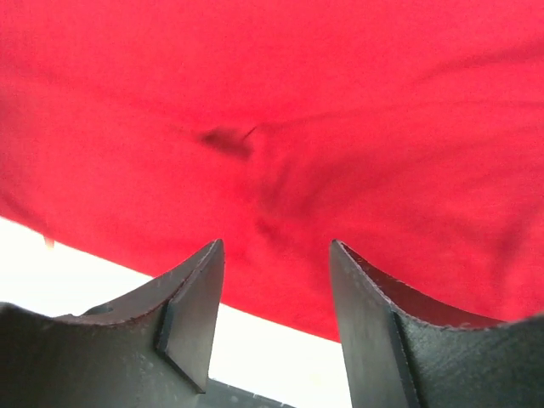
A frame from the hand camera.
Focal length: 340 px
[request] Is the gripper going to be short of the red cloth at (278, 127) even after moving 0.058 m in the direction it points? (yes/no)
[reply] yes
[request] Is the red cloth on the gripper's line, within 0.02 m? (yes/no)
[reply] yes
